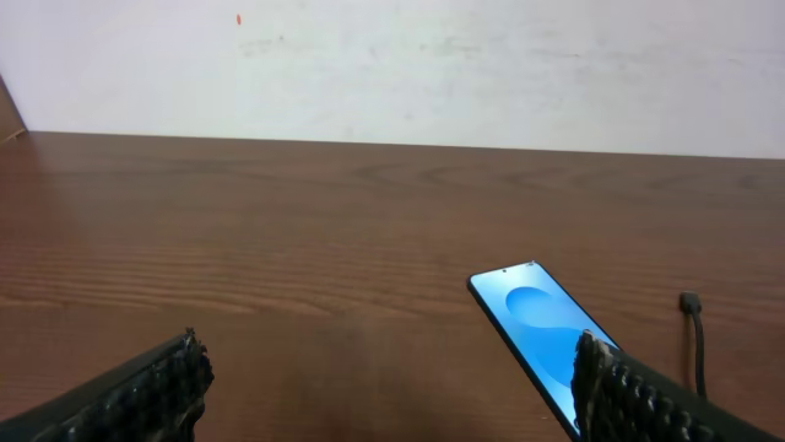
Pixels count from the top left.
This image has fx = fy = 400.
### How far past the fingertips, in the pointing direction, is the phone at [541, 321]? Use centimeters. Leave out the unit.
18

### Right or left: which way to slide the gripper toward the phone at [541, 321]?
right

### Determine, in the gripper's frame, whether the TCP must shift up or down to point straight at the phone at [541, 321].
down

